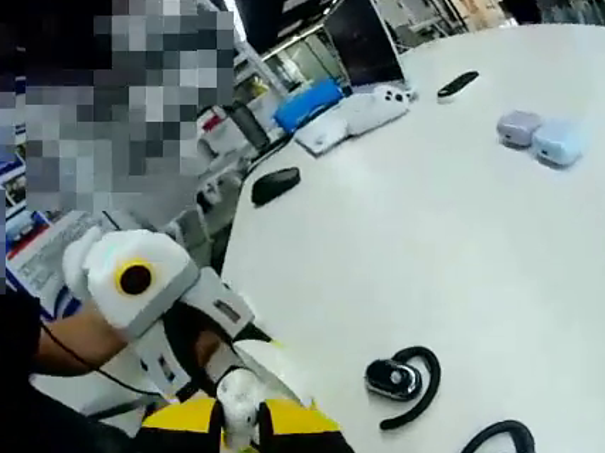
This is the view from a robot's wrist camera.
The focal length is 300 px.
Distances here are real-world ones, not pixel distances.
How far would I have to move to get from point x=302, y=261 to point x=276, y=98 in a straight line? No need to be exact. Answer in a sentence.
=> The direct distance between point x=302, y=261 and point x=276, y=98 works out to 198 cm.
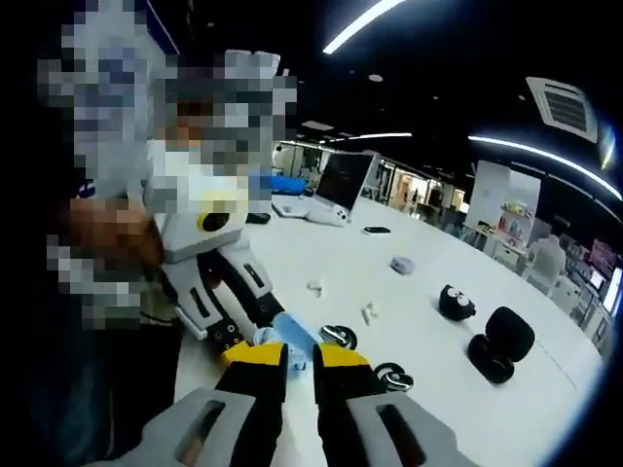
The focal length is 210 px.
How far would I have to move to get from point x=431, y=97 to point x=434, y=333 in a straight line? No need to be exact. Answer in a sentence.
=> The direct distance between point x=431, y=97 and point x=434, y=333 works out to 369 cm.
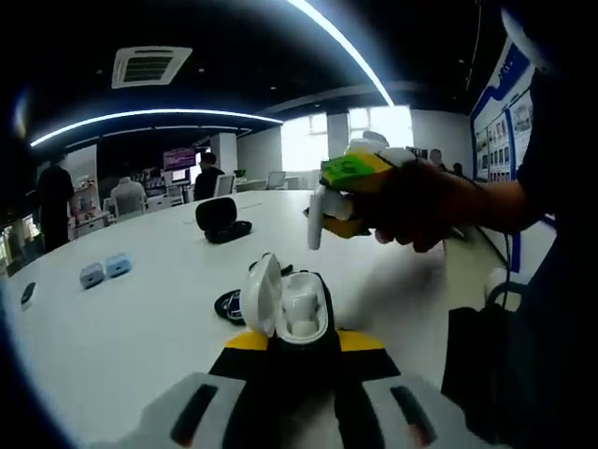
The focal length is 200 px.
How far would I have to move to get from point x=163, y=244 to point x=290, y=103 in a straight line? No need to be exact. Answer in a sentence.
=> The direct distance between point x=163, y=244 and point x=290, y=103 works out to 492 cm.
